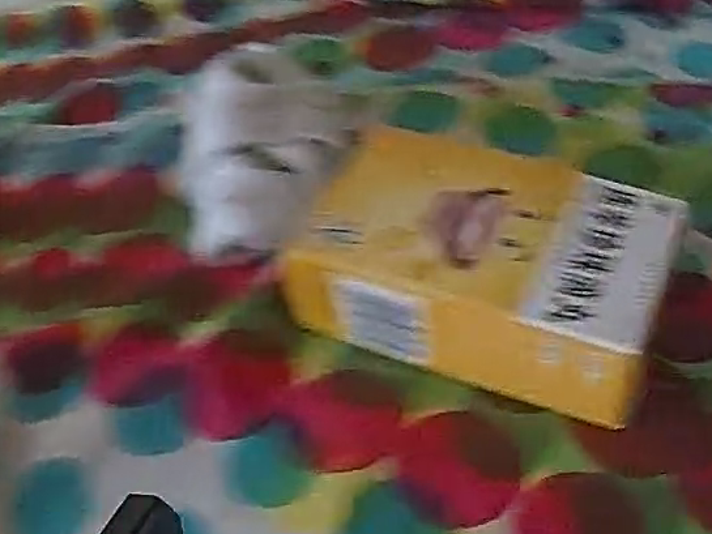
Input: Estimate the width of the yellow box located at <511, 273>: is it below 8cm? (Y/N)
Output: Y.
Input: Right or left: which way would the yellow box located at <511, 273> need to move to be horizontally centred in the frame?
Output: Left.
